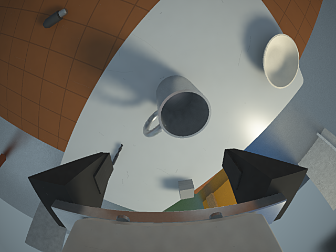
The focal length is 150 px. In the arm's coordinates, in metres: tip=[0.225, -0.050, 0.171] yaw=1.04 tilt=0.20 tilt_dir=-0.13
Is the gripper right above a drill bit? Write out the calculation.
Drill bit: pixel (117, 154)
Where the gripper would land: (160, 111)
Offset right in the picture ≈ -0.092 m
Offset up in the picture ≈ -0.127 m
Picture right, in the arm's axes = (cos(yaw), sin(yaw)) = (cos(1.04), sin(1.04)) = (0.506, 0.862)
Picture up, in the arm's axes = (-sin(yaw), cos(yaw)) = (-0.862, 0.506)
Move = offset right × picture right + offset up × picture up = -0.092 × (0.506, 0.862) + (-0.127) × (-0.862, 0.506) = (0.063, -0.144) m
New position = tip + move = (0.225, -0.050) + (0.063, -0.144) = (0.288, -0.194) m
Length of the move = √(0.063² + (-0.144)²) = 0.157 m
Lined up (within 0.02 m)? 0.157 ≥ 0.02, so no
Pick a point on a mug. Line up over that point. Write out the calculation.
Mug: pixel (179, 109)
Where the gripper would land: (160, 111)
Offset right in the picture ≈ 0.036 m
Offset up in the picture ≈ -0.035 m
Picture right, in the arm's axes = (cos(yaw), sin(yaw)) = (cos(1.04), sin(1.04)) = (0.506, 0.862)
Picture up, in the arm's axes = (-sin(yaw), cos(yaw)) = (-0.862, 0.506)
Move = offset right × picture right + offset up × picture up = 0.036 × (0.506, 0.862) + (-0.035) × (-0.862, 0.506) = (0.048, 0.013) m
New position = tip + move = (0.225, -0.050) + (0.048, 0.013) = (0.273, -0.037) m
Length of the move = √(0.048² + 0.013²) = 0.050 m
Lined up before the move (within 0.02 m)? 0.050 ≥ 0.02, so no
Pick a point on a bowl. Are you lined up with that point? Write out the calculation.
Bowl: pixel (281, 61)
Where the gripper would land: (160, 111)
Offset right in the picture ≈ 0.250 m
Offset up in the picture ≈ 0.069 m
Picture right, in the arm's axes = (cos(yaw), sin(yaw)) = (cos(1.04), sin(1.04)) = (0.506, 0.862)
Picture up, in the arm's axes = (-sin(yaw), cos(yaw)) = (-0.862, 0.506)
Move = offset right × picture right + offset up × picture up = 0.250 × (0.506, 0.862) + 0.069 × (-0.862, 0.506) = (0.067, 0.250) m
New position = tip + move = (0.225, -0.050) + (0.067, 0.250) = (0.292, 0.200) m
Length of the move = √(0.067² + 0.250²) = 0.259 m
Lined up (within 0.02 m)? 0.259 ≥ 0.02, so no
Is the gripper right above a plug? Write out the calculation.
Plug: pixel (55, 18)
Where the gripper would land: (160, 111)
Offset right in the picture ≈ -0.156 m
Offset up in the picture ≈ 0.147 m
Picture right, in the arm's axes = (cos(yaw), sin(yaw)) = (cos(1.04), sin(1.04)) = (0.506, 0.862)
Picture up, in the arm's axes = (-sin(yaw), cos(yaw)) = (-0.862, 0.506)
Move = offset right × picture right + offset up × picture up = -0.156 × (0.506, 0.862) + 0.147 × (-0.862, 0.506) = (-0.206, -0.060) m
New position = tip + move = (0.225, -0.050) + (-0.206, -0.060) = (0.019, -0.110) m
Length of the move = √((-0.206)² + (-0.060)²) = 0.215 m
Lined up (within 0.02 m)? 0.215 ≥ 0.02, so no
